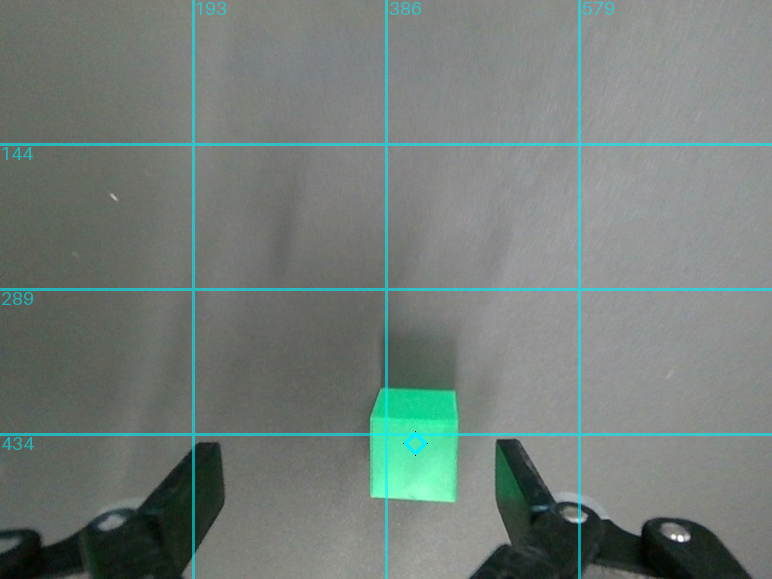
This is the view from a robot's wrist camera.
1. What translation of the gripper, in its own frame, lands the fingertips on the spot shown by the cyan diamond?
Right: 2.0 centimeters, up: 0.2 centimeters, forward: 1.9 centimeters.
